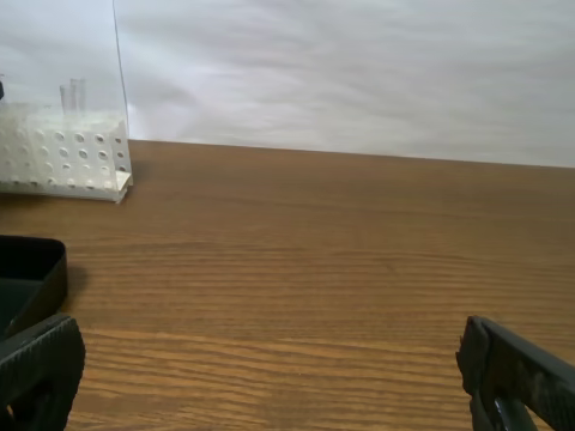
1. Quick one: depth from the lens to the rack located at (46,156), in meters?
about 0.434 meters
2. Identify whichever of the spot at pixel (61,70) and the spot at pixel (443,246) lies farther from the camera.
the spot at pixel (61,70)
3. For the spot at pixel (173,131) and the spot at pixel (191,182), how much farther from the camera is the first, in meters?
about 0.100 meters
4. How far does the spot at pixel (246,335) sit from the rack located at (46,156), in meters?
about 0.317 meters
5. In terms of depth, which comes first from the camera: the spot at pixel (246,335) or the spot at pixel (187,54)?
the spot at pixel (246,335)
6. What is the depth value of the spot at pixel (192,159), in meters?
about 0.578 meters
